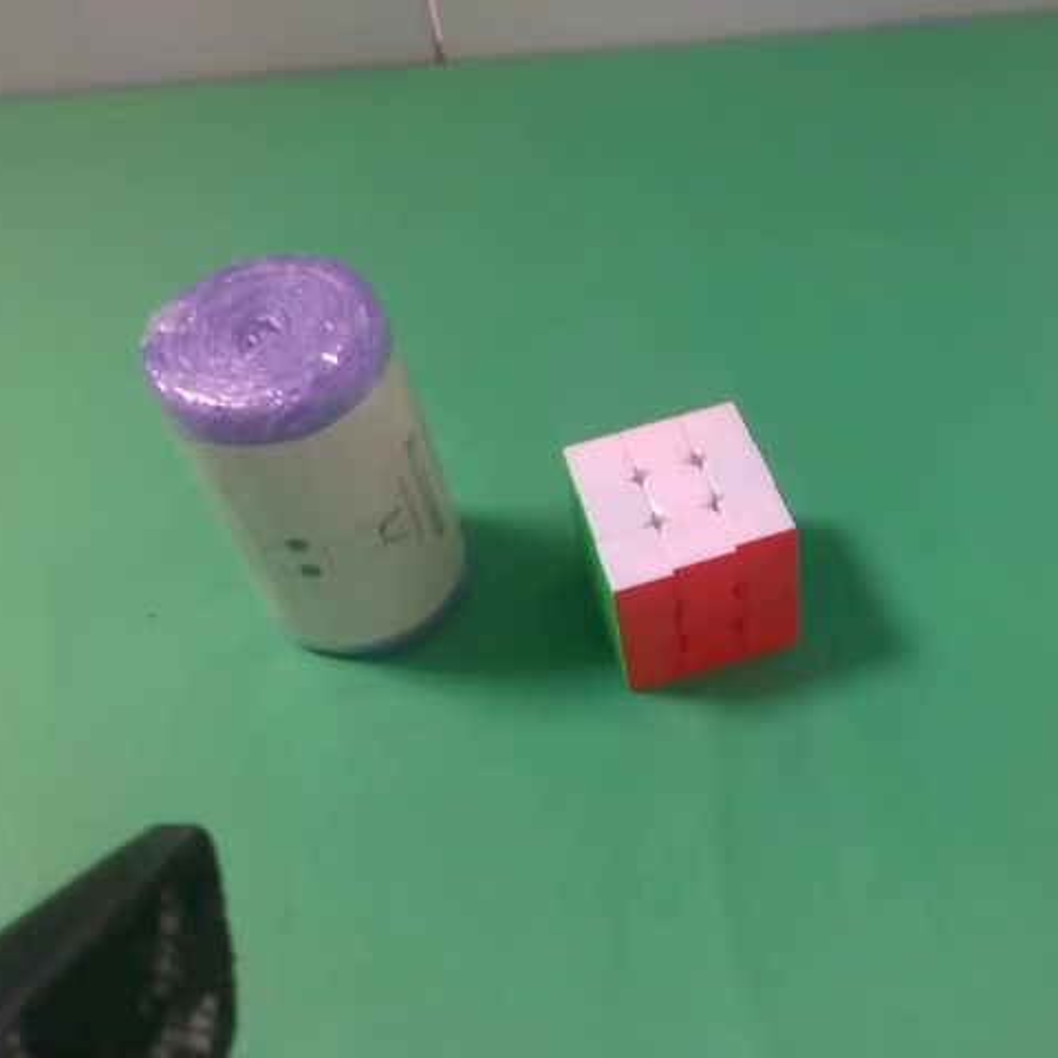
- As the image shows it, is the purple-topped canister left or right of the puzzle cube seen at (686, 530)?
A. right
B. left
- B
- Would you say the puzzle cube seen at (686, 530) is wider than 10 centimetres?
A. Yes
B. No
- B
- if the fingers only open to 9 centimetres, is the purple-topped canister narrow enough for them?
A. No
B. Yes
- B
